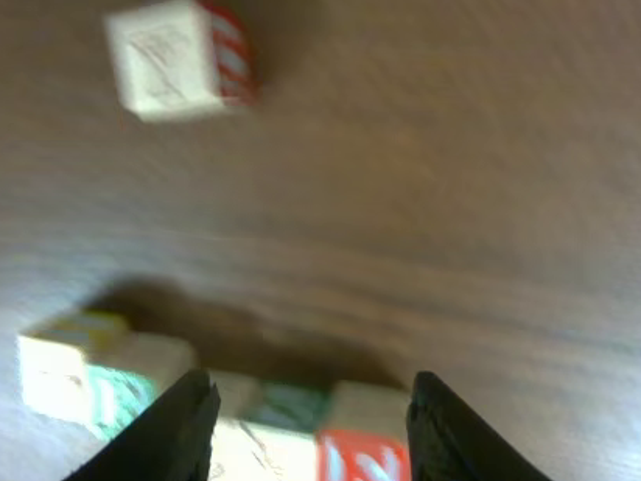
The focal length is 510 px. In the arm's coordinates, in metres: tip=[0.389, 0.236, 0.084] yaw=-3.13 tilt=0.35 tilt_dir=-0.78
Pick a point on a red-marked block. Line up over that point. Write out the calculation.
Red-marked block: pixel (363, 458)
Going straight down, the gripper lands at: (373, 263)
Gap right in the picture ≈ 0.002 m
Gap up in the picture ≈ -0.057 m
Picture right, in the arm's axes = (cos(yaw), sin(yaw)) = (cos(-3.13), sin(-3.13)) = (-1.000, -0.012)
Picture up, in the arm's axes = (-sin(yaw), cos(yaw)) = (0.012, -1.000)
Move = gap right × picture right + gap up × picture up = 0.002 × (-1.000, -0.012) + (-0.057) × (0.012, -1.000) = (-0.003, 0.057) m
Target = tip + move = (0.389, 0.236) + (-0.003, 0.057) = (0.386, 0.293) m
Distance to move = √((-0.003)² + 0.057²) = 0.057 m
Lined up already (within 0.02 m)? 0.057 ≥ 0.02, so no
